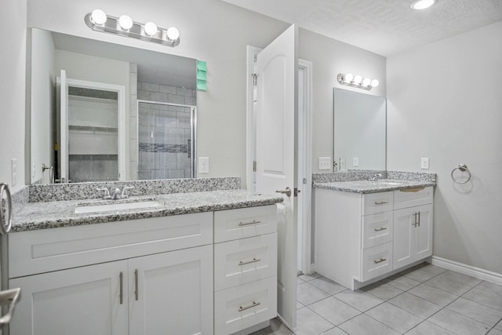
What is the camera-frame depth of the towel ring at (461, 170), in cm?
258.0
